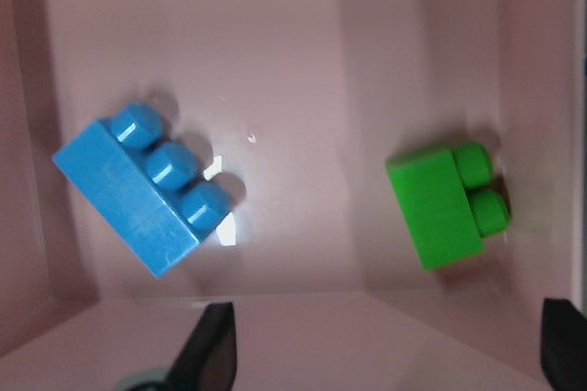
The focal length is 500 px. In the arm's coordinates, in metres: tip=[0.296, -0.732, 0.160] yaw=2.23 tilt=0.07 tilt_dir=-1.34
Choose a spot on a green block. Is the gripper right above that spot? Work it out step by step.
Green block: at (448, 218)
Spot straight below the gripper: (385, 208)
Gap right in the image ≈ 0.036 m
Gap up in the image ≈ 0.001 m
Image right, in the arm's axes = (cos(yaw), sin(yaw)) = (cos(2.23), sin(2.23)) = (-0.612, 0.790)
Image up, in the arm's axes = (-sin(yaw), cos(yaw)) = (-0.790, -0.612)
Move = gap right * image right + gap up * image up = 0.036 * (-0.612, 0.790) + 0.001 * (-0.790, -0.612) = (-0.023, 0.028) m
New position = tip + move = (0.296, -0.732) + (-0.023, 0.028) = (0.273, -0.704) m
Length of the move = sqrt((-0.023)^2 + 0.028^2) = 0.036 m
Lined up (within 0.02 m)? 0.036 >= 0.02, so no
